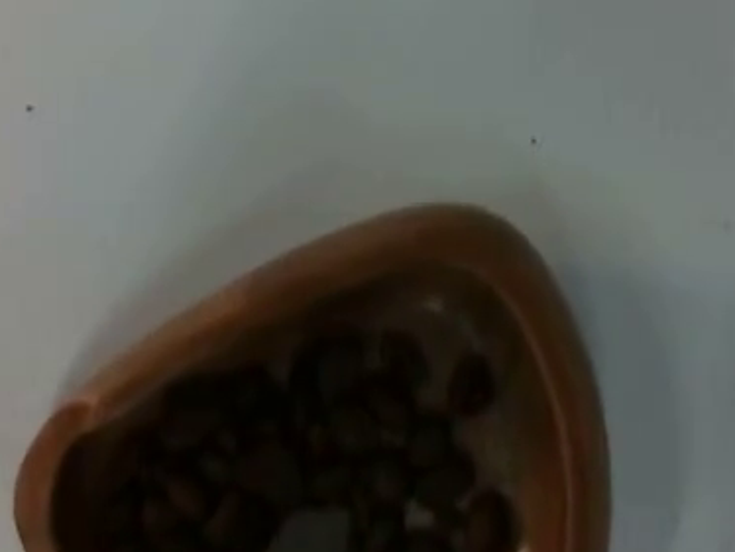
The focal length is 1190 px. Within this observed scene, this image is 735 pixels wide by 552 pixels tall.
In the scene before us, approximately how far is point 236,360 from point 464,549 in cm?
4.9

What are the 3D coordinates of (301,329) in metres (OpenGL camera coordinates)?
(-0.011, -0.009, -0.197)

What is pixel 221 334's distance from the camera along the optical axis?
0.19 meters

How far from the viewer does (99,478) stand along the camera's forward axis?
0.20m

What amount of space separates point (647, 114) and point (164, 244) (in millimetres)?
87

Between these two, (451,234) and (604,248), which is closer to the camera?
(451,234)

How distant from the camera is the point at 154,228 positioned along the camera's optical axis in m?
0.21

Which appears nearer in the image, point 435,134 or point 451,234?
point 451,234

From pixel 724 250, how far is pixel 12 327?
0.407 feet

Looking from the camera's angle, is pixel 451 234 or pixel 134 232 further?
pixel 134 232

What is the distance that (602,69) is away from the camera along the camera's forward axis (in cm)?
20.8

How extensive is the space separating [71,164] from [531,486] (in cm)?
9.6

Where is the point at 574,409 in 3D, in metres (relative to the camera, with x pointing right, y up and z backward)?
(0.032, -0.021, -0.186)

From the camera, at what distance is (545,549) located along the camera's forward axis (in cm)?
19.4

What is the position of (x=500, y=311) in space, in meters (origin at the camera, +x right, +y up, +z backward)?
(0.021, -0.006, -0.189)

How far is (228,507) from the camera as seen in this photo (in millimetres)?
197

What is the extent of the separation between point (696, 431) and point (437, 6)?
0.09 metres

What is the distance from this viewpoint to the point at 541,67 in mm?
208

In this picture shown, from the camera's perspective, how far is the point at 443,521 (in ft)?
0.65

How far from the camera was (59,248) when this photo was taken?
8.26 inches

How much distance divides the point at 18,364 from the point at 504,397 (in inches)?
3.30
